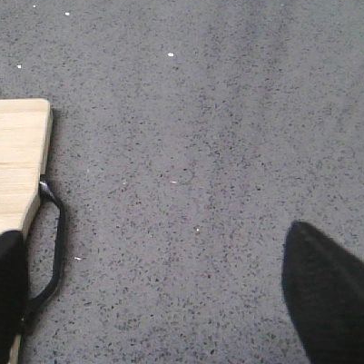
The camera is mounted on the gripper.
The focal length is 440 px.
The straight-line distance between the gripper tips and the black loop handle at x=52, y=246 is 0.216 meters.
